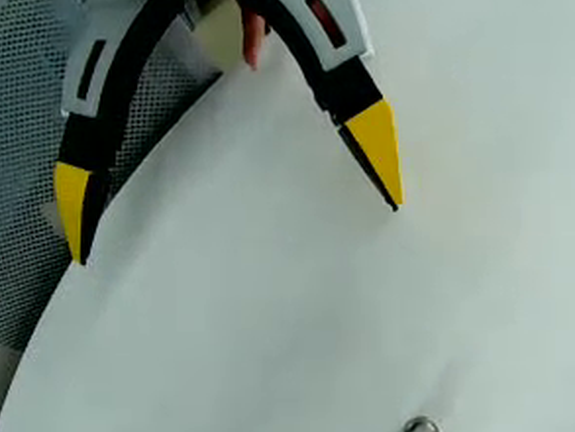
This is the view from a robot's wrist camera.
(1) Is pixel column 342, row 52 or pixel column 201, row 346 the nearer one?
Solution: Pixel column 342, row 52.
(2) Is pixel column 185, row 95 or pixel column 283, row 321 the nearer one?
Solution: Pixel column 283, row 321.
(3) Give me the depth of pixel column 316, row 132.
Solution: 9.4 inches.
